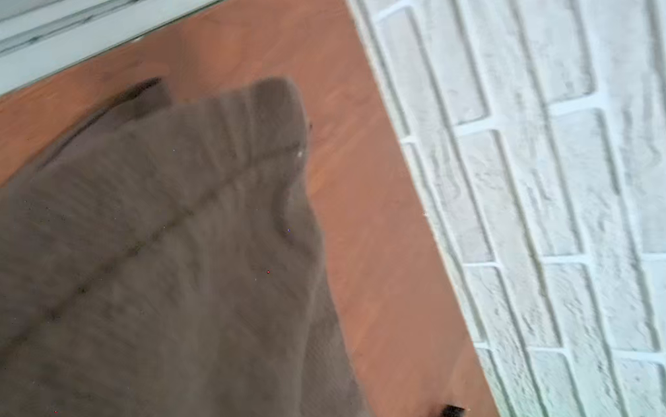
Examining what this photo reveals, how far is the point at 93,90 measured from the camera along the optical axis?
28.4 centimetres

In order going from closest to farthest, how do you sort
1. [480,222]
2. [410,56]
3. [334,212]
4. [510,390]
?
[334,212] → [410,56] → [480,222] → [510,390]

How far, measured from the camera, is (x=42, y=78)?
0.878ft

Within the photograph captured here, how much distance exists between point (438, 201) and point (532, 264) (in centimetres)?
13.0

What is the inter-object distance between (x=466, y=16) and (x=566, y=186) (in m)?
0.20

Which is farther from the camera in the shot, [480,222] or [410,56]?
[480,222]

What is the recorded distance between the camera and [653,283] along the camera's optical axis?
0.55 metres

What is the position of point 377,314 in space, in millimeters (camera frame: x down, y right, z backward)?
(114, 44, -521)

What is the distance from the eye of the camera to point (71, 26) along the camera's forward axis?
0.980ft

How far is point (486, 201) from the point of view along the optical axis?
58.4cm

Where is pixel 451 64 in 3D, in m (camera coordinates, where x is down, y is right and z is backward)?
(-0.144, 0.121, -0.517)

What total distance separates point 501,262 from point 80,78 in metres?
0.53

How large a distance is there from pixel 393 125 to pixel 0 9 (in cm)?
43.3

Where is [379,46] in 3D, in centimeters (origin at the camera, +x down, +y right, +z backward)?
(-17.5, 4.8, -54.0)

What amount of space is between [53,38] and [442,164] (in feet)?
1.47

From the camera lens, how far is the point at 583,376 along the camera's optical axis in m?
0.65

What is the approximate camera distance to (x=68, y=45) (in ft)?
0.95

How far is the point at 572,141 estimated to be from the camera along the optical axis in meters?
0.51

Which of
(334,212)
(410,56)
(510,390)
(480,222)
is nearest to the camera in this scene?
(334,212)

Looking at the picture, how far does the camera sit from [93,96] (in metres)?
0.28

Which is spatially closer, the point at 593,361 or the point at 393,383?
the point at 393,383

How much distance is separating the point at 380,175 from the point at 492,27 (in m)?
0.18

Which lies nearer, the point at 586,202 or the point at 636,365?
the point at 586,202
